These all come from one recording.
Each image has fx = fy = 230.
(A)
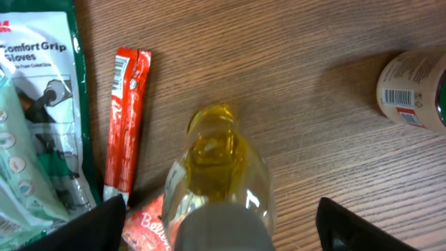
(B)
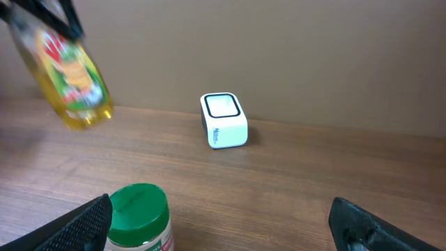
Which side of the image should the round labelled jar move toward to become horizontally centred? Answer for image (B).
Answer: right
